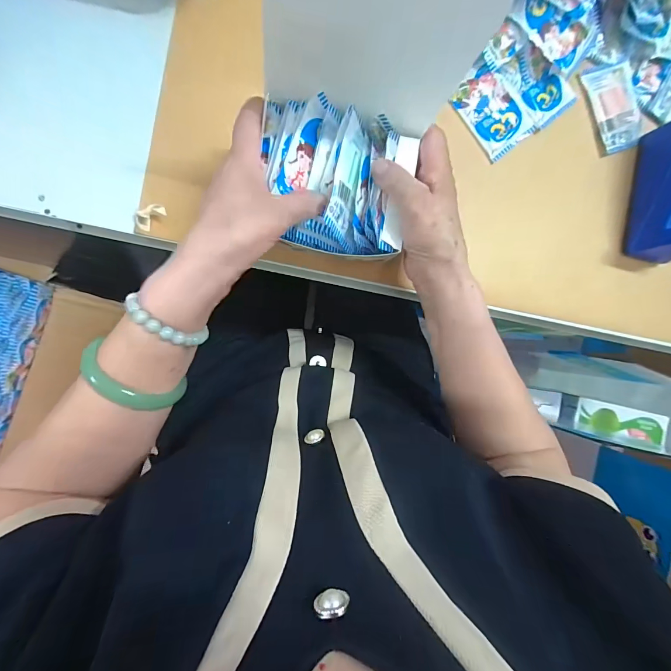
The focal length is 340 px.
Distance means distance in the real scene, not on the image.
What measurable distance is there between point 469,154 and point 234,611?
0.46m

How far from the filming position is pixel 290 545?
0.19 meters

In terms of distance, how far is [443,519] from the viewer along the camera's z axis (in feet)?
0.70

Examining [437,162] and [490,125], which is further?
[490,125]

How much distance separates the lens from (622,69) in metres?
0.41

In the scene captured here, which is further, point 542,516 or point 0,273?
point 0,273

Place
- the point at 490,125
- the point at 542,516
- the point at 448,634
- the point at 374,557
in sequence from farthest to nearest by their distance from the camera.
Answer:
the point at 490,125 → the point at 542,516 → the point at 374,557 → the point at 448,634

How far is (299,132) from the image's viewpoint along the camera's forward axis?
0.897 ft

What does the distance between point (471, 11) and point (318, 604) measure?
526mm

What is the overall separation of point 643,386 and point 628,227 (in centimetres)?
105.2

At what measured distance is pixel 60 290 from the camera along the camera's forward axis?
41.9cm

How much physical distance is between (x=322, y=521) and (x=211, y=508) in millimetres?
69

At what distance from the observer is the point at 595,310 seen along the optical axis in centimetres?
55.7

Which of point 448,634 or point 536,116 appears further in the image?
point 536,116

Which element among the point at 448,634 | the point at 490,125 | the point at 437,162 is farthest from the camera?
the point at 490,125

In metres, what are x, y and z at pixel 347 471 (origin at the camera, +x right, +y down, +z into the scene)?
(0.008, 0.093, 0.232)

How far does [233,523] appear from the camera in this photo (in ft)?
0.65

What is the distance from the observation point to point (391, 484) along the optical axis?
0.753 feet

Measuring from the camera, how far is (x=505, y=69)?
37.5cm

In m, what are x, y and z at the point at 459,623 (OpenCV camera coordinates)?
(0.058, 0.135, 0.159)

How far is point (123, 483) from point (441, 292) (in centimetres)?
29.7

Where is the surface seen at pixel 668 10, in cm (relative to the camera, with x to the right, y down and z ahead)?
(38.6, -37.7, 39.3)

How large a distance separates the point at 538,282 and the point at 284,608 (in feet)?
2.16
